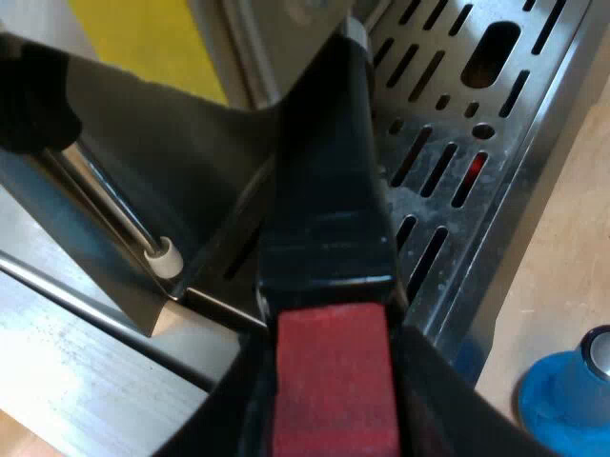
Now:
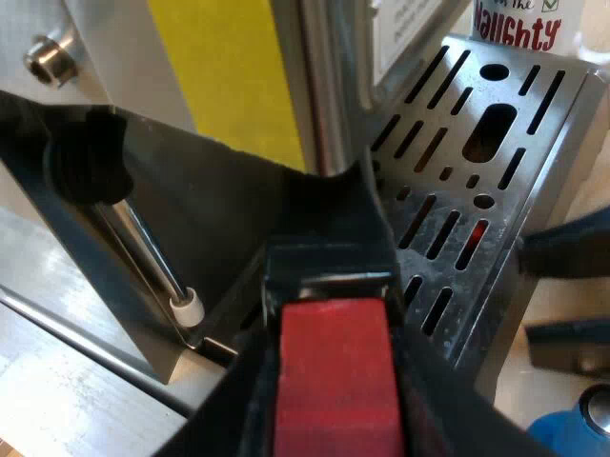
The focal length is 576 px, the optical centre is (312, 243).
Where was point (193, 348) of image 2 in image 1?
[176, 300]
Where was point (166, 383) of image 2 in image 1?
[149, 335]
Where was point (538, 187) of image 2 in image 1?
[543, 113]
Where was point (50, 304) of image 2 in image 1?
[27, 257]
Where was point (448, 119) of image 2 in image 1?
[446, 41]
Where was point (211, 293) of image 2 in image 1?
[191, 240]
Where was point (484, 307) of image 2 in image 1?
[482, 247]
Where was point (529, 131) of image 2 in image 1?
[534, 51]
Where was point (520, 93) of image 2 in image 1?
[525, 9]
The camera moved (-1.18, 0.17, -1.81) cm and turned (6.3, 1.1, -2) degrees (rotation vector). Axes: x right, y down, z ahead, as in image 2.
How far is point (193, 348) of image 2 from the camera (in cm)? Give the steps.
Match in image 1: (176, 300)
Lens distortion: small
Corrected for the turn = (176, 300) rotated by (-6.3, -1.1, 2) degrees = (159, 360)
Disparity in x = 159 − 193 = -34 px
Pixels from centre = 159 − 312 = -153 px
Depth = (focal length × move right − pixels from centre × move ahead) ÷ disparity = (576 × (-1.18) − (-153) × (-1.81)) ÷ (-34) = (-679.68 − 276.93) ÷ (-34) = -956.61 ÷ (-34) = 28.1 cm
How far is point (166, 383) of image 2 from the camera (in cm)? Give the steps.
Match in image 1: (149, 335)
Lens distortion: small
Corrected for the turn = (149, 335) rotated by (-6.3, -1.1, 2) degrees = (129, 396)
Disparity in x = 129 − 166 = -37 px
Pixels from centre = 129 − 312 = -183 px
Depth = (focal length × move right − pixels from centre × move ahead) ÷ disparity = (576 × (-1.18) − (-183) × (-1.81)) ÷ (-37) = (-679.68 − 331.23) ÷ (-37) = -1010.91 ÷ (-37) = 27.3 cm
